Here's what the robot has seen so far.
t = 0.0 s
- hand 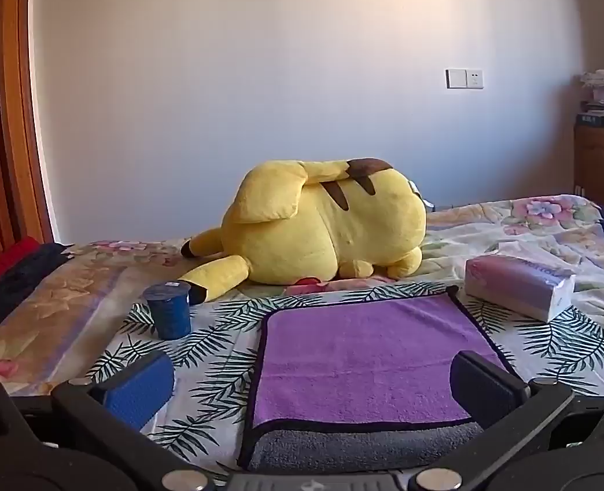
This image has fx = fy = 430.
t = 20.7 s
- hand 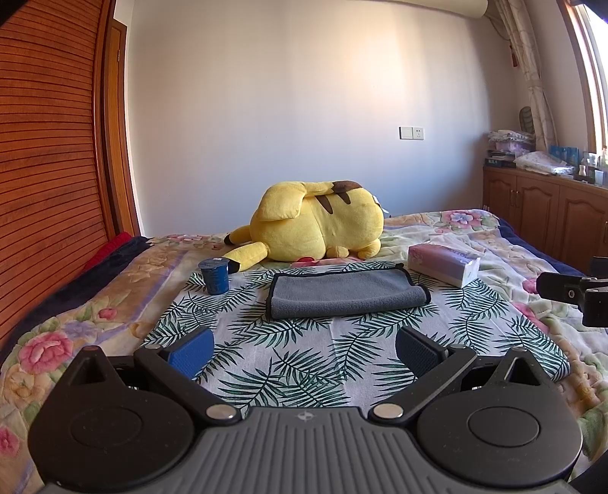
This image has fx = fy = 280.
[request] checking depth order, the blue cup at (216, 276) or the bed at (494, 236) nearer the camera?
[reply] Looks like the blue cup.
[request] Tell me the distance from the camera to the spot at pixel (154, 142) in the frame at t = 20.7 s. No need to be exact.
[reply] About 62 inches.
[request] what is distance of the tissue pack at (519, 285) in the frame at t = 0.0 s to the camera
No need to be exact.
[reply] The depth is 21 inches.
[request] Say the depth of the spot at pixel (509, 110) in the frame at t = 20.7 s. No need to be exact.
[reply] About 59 inches from the camera.
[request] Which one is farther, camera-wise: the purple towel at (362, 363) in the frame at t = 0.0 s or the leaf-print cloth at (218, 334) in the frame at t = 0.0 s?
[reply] My answer is the leaf-print cloth.
